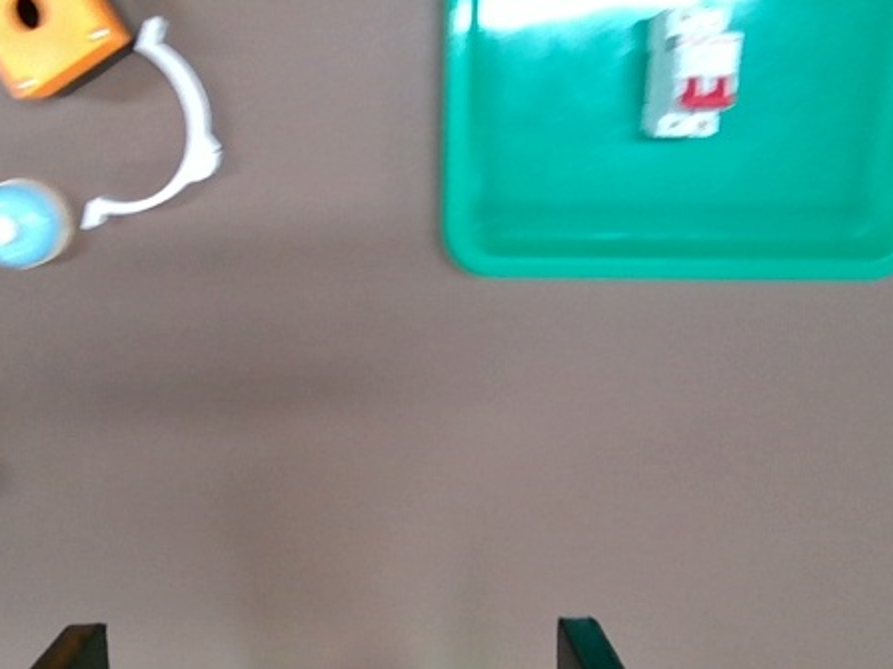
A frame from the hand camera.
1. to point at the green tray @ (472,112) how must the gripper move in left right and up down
0.074 m right and 0.181 m up
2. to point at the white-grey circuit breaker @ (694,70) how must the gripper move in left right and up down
0.200 m right and 0.194 m up
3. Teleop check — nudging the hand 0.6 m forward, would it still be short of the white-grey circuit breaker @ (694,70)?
no
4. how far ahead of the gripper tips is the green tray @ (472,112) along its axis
0.384 m
